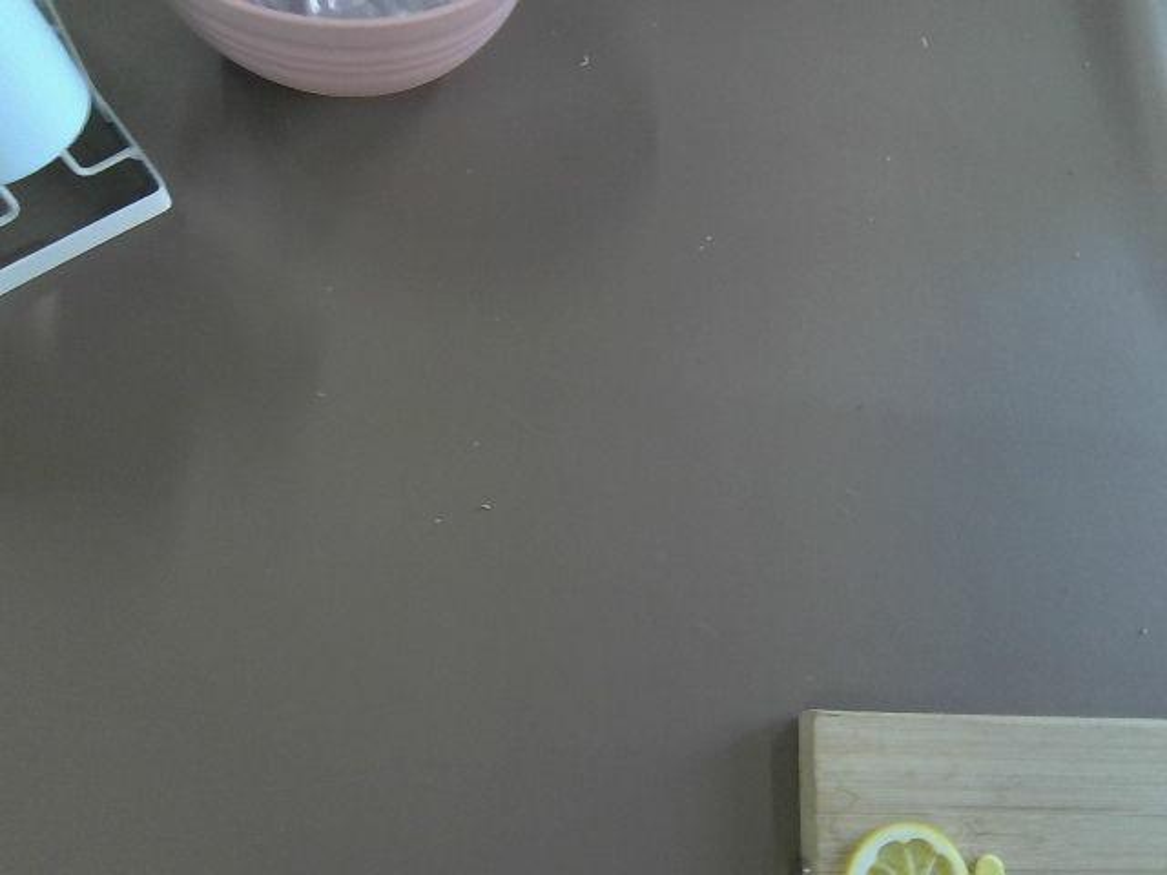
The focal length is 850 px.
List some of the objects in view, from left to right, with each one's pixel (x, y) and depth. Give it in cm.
1. white wire rack: [22, 261]; 36.8 cm
2. light blue cup: [44, 97]; 29.6 cm
3. pink bowl: [385, 55]; 37.7 cm
4. wooden cutting board: [1042, 795]; 37.5 cm

